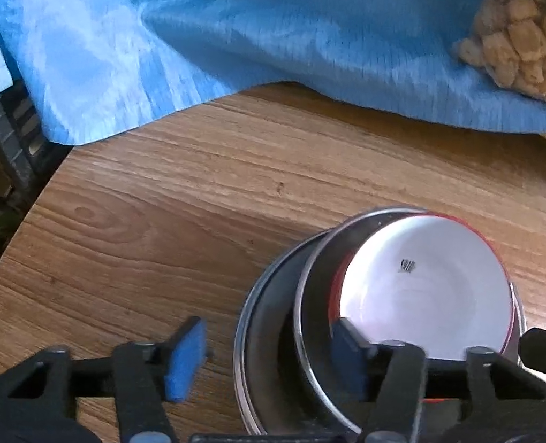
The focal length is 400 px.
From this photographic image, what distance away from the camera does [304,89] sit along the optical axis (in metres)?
0.35

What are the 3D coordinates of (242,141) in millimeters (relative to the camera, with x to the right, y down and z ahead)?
(-24, -63, 309)

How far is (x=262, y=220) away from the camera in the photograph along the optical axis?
0.27 metres

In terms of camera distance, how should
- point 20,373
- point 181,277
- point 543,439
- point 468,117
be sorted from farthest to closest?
1. point 468,117
2. point 181,277
3. point 20,373
4. point 543,439

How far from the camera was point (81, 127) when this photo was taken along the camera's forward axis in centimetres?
27.5

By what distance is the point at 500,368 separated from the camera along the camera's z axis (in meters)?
0.08

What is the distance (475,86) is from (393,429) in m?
0.28

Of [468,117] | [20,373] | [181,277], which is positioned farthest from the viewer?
[468,117]

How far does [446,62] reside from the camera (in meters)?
0.27

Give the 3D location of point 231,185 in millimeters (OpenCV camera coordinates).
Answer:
(-30, -26, 285)

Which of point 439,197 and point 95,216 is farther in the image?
point 439,197

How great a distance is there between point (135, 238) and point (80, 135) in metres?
0.10

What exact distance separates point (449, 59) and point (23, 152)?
0.35 meters

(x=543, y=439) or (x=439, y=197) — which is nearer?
(x=543, y=439)

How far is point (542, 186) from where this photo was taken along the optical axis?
316mm

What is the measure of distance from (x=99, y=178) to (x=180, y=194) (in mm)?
66

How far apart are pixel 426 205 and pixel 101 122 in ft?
0.86

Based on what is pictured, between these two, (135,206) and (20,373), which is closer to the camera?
(20,373)

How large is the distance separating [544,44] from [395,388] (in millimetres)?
281

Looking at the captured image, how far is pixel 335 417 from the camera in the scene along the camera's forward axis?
152 millimetres

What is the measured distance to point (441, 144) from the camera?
0.33m

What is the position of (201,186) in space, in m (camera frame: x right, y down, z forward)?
(-0.051, -0.025, 0.283)

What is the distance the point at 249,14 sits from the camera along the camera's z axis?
0.29m
